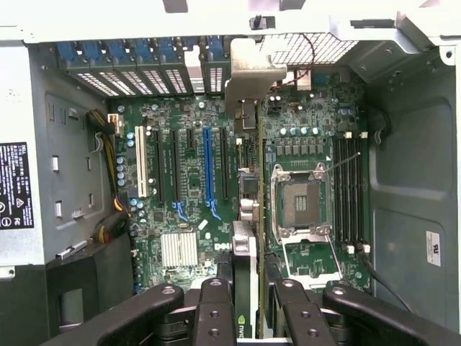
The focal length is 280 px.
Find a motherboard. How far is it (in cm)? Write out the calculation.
Position in the image: (189, 171)
Edges: (118, 187), (367, 181)
Apparent size = √((367 − 118)² + (187 − 181)²) = 249 px
True size ≈ 31.8 cm
Distance = focal length × true size ÷ apparent size = 280 × 31.8 ÷ 249 = 35.8 cm
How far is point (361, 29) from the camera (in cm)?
22.7
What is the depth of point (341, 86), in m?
0.361
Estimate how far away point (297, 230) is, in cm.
36.0
